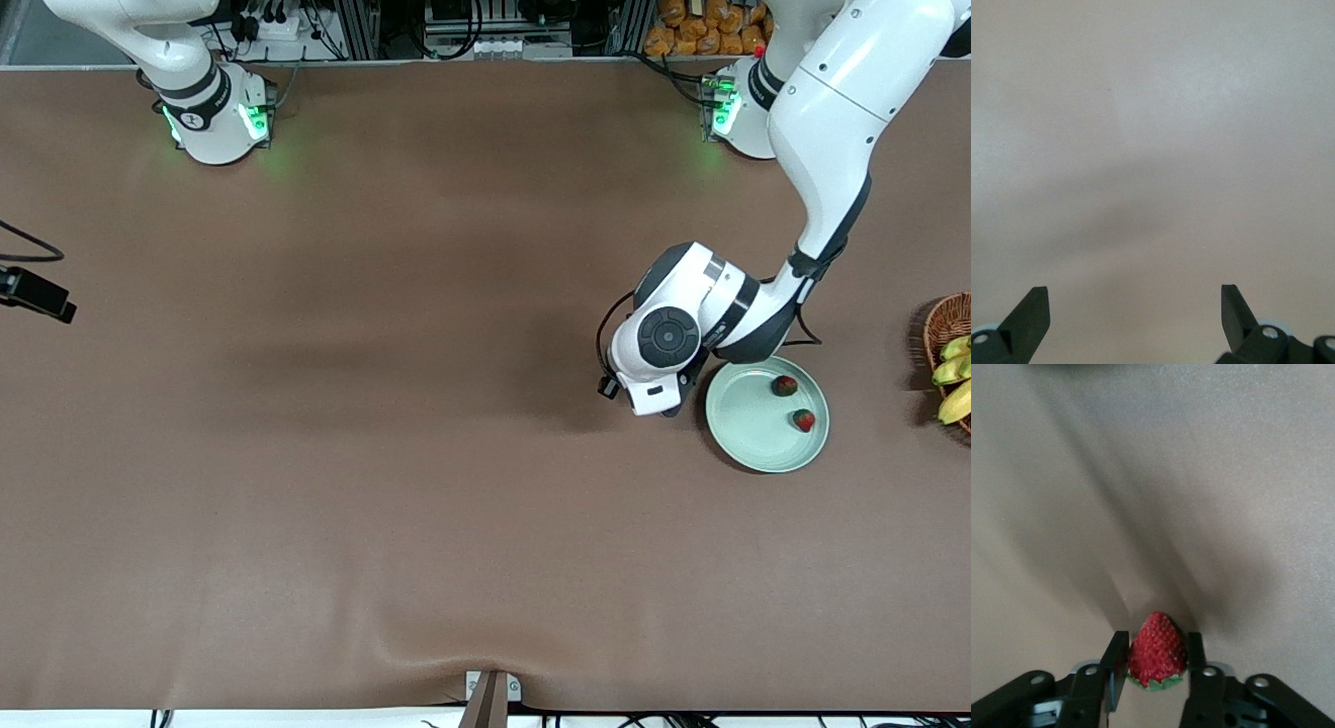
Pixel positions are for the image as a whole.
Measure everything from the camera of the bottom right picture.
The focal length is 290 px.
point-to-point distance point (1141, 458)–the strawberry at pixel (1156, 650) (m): 0.092
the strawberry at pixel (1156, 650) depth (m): 0.140
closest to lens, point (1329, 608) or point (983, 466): point (1329, 608)
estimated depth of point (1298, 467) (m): 0.119
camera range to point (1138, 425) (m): 0.136
